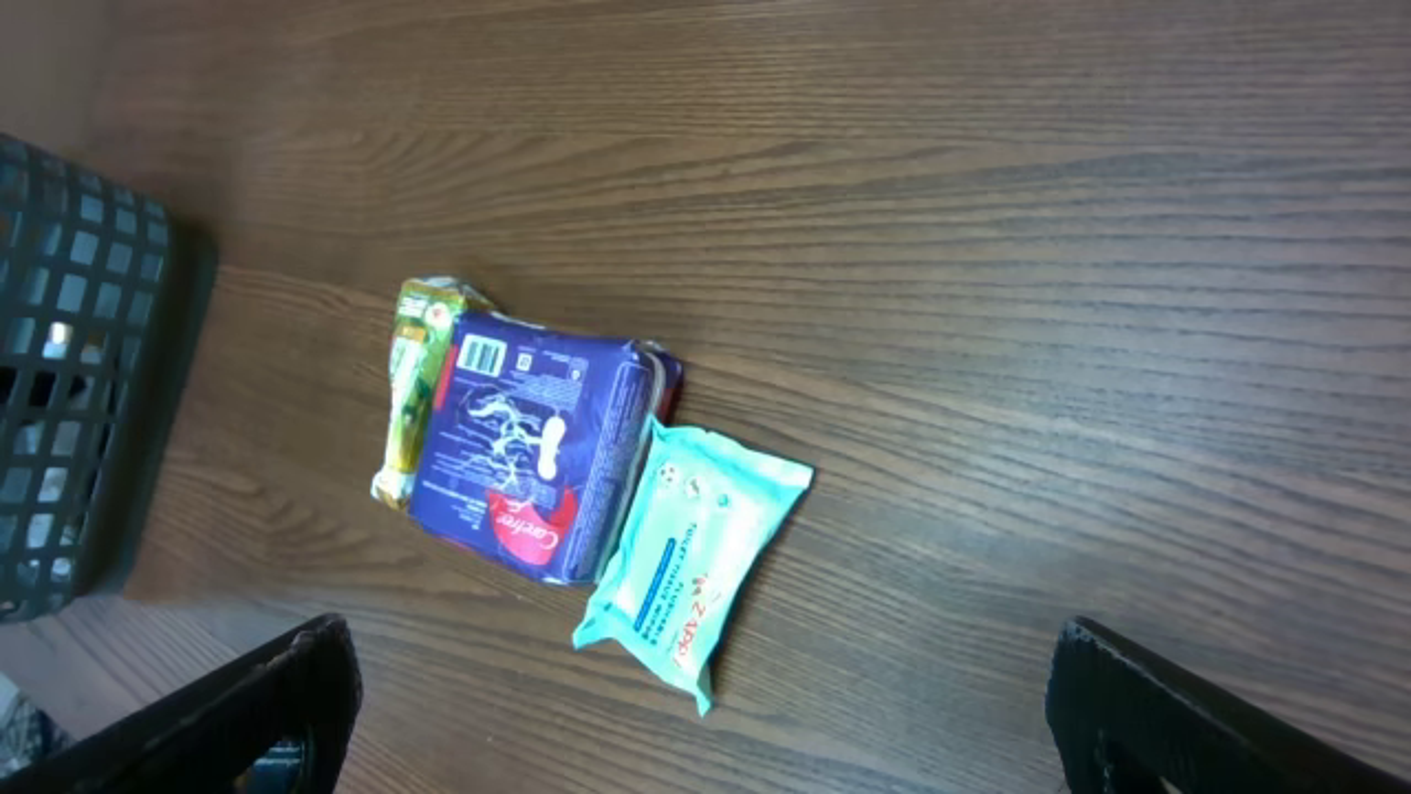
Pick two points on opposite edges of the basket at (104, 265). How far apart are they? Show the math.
True span ~ 34.7 cm
Opposite edges: (106, 181), (106, 587)
Span in pixels = 587 - 181 = 406 px
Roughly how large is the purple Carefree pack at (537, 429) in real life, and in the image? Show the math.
True span ~ 11.9 cm
Opposite edges: (487, 555), (575, 336)
Span in pixels = sqrt((575 - 487)**2 + (555 - 336)**2) = 236 px
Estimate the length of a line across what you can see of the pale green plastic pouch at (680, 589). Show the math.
True span ~ 11.9 cm
Opposite edges: (651, 669), (734, 442)
Span in pixels = sqrt((734 - 651)**2 + (669 - 442)**2) = 242 px
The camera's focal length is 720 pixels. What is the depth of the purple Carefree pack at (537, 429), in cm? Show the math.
Depth = focal length * true span / span in pixels = 720 * 11.9 / 236 = 36.3 cm
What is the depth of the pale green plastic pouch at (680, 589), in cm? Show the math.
Depth = focal length * true span / span in pixels = 720 * 11.9 / 242 = 35.4 cm
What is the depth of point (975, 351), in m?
0.32
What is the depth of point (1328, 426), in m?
0.26
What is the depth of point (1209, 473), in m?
0.28
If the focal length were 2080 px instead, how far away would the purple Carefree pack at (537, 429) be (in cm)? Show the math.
Depth = focal length * true span / span in pixels = 2080 * 11.9 / 236 = 104.9 cm
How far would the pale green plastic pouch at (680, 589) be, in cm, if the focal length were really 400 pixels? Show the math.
Depth = focal length * true span / span in pixels = 400 * 11.9 / 242 = 19.7 cm
